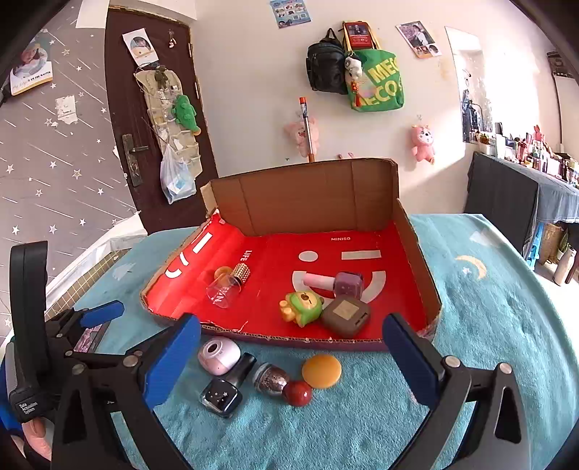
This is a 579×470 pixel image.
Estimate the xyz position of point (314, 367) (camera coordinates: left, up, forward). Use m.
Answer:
(-0.023, -0.110, 0.189)

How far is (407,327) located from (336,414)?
13.6 cm

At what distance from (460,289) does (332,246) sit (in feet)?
0.754

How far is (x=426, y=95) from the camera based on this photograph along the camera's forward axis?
92.6 centimetres

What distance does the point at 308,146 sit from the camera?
121.1 cm

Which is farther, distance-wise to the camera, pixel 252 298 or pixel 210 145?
pixel 210 145

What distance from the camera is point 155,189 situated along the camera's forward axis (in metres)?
0.943

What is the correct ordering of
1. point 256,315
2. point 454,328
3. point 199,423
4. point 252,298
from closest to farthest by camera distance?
point 199,423 → point 454,328 → point 256,315 → point 252,298

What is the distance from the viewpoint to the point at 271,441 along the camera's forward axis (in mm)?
143

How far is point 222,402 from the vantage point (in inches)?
6.57

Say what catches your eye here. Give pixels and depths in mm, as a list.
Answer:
- door (134,111): 705 mm
- green-orange toy (302,307): 238 mm
- pink round case (219,355): 206 mm
- dark starred bottle (226,389): 181 mm
- red ball (298,393): 168 mm
- orange disc (321,371): 184 mm

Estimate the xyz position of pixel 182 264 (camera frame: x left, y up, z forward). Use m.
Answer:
(0.185, -0.023, 0.348)

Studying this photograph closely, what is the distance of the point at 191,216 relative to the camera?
123.1 cm

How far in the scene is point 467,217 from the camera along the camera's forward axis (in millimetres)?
393

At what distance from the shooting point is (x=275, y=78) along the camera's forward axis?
3.514 feet

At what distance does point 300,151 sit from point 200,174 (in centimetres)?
66.4

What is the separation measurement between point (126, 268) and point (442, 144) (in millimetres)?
1714

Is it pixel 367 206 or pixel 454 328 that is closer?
pixel 454 328
